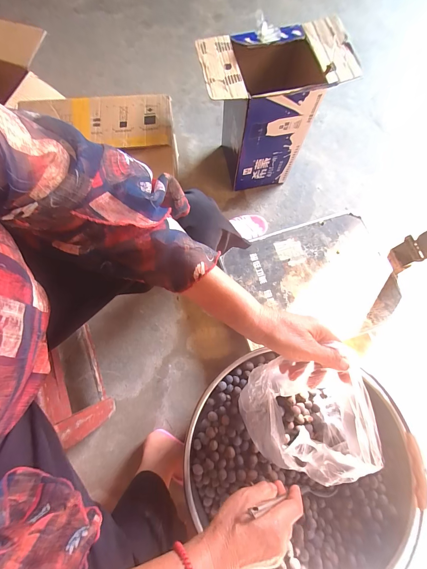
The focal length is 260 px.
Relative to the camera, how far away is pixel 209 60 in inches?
22.34

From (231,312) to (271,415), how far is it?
0.15 metres

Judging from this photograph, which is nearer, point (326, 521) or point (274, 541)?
point (274, 541)

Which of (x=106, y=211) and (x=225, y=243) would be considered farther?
(x=225, y=243)

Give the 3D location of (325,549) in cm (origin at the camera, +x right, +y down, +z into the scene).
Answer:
(15.9, 37.7, 36.2)

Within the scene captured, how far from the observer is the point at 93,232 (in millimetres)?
268

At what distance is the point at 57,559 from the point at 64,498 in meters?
0.07

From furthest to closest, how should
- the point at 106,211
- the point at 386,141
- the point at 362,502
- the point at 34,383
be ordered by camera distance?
the point at 386,141 > the point at 362,502 > the point at 34,383 > the point at 106,211

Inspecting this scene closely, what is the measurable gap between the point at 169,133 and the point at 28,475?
2.300 ft

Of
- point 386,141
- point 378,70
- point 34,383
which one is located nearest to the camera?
point 34,383

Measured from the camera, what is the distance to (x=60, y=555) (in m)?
0.21

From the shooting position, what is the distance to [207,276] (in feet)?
0.93

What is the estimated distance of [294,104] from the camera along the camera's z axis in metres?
0.57

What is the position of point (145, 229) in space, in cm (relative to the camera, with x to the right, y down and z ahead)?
(-7.0, -5.7, 27.0)

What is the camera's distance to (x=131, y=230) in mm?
268

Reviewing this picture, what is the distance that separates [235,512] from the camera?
27.9 cm

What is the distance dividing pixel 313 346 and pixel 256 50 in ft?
2.10

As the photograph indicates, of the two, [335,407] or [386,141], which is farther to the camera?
[386,141]

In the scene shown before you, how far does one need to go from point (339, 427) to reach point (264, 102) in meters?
0.61

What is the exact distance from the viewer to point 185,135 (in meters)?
0.88

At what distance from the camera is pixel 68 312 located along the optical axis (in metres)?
0.36

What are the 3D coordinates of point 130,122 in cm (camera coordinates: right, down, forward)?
(-20.7, -40.1, 65.9)
